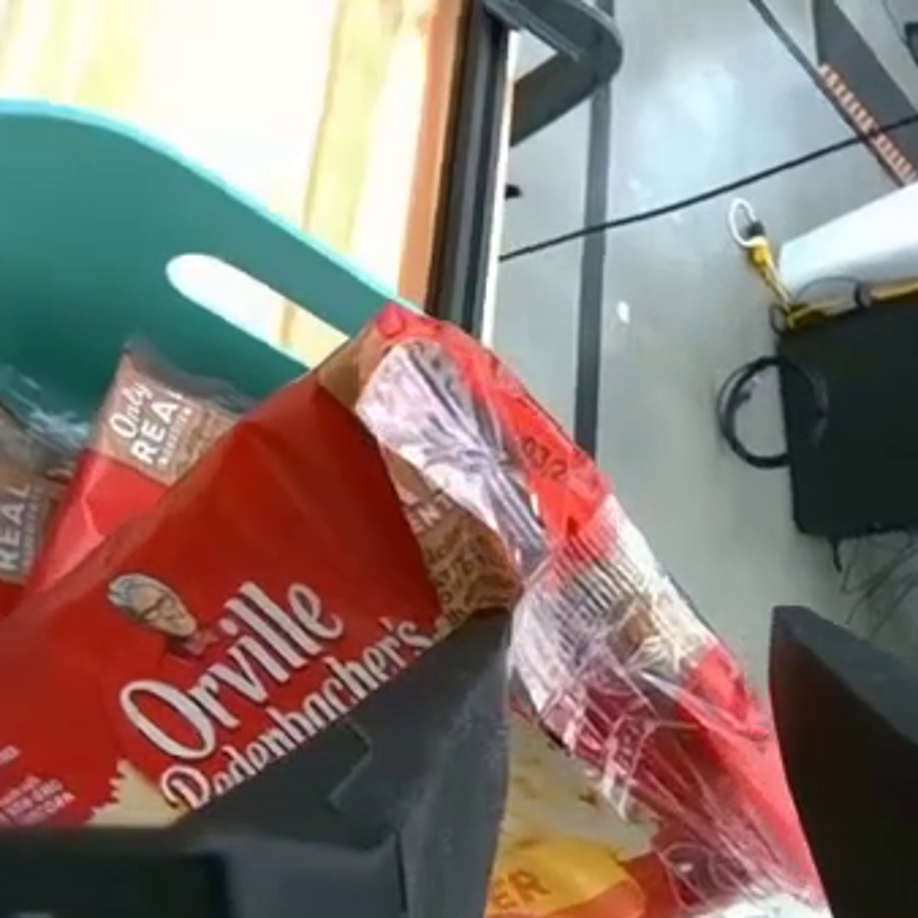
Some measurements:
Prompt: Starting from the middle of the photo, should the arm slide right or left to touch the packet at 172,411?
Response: left

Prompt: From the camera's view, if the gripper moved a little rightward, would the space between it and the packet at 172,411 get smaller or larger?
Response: larger

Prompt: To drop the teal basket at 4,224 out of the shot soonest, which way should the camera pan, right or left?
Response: right

